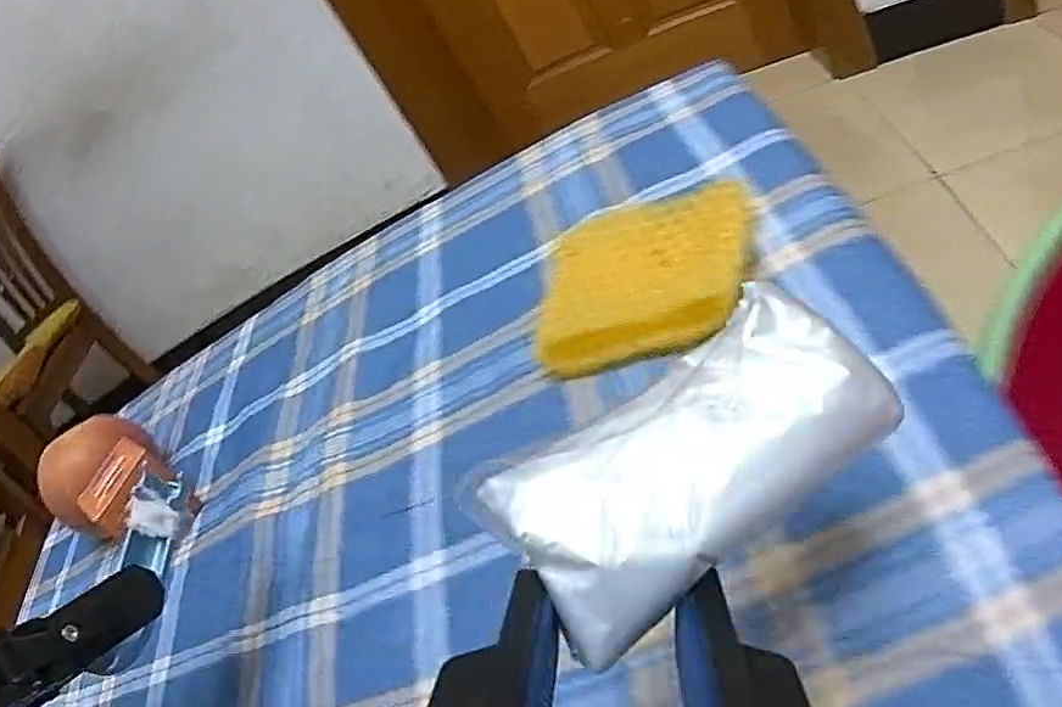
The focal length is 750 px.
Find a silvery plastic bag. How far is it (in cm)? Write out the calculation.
Pixel: (640, 500)
Edges: (542, 575), (852, 345)
Size in pixels = sqrt((852 - 542)^2 + (575 - 345)^2) = 386 px
Actual size ≈ 6.1 cm
Depth = focal length * actual size / size in pixels = 750 * 6.1 / 386 = 11.9 cm
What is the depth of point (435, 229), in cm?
41.0
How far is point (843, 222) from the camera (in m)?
0.26
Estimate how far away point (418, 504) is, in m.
0.26
